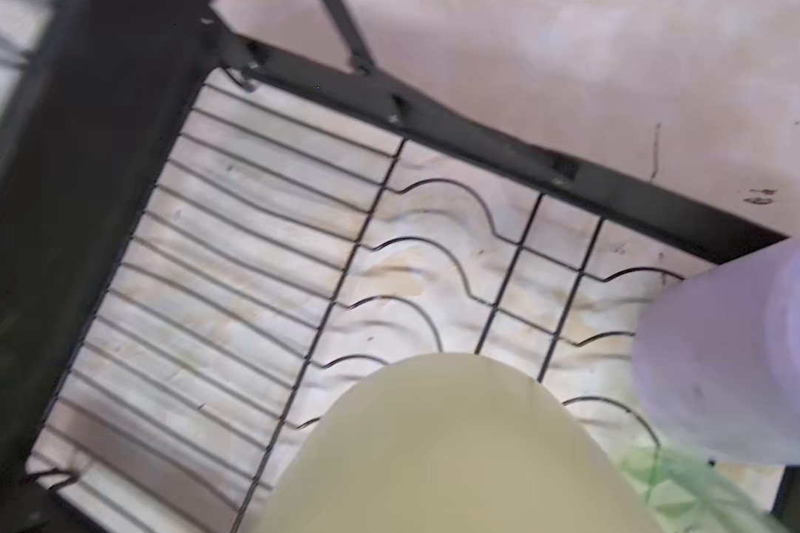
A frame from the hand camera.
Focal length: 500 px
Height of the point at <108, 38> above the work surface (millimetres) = 231
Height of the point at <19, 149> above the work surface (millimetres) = 235
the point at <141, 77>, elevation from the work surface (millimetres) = 225
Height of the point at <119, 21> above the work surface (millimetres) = 231
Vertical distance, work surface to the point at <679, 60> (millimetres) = 0
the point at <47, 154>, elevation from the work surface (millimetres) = 232
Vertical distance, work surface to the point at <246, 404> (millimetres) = 0
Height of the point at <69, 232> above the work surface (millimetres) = 224
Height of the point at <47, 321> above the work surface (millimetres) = 222
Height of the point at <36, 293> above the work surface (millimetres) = 225
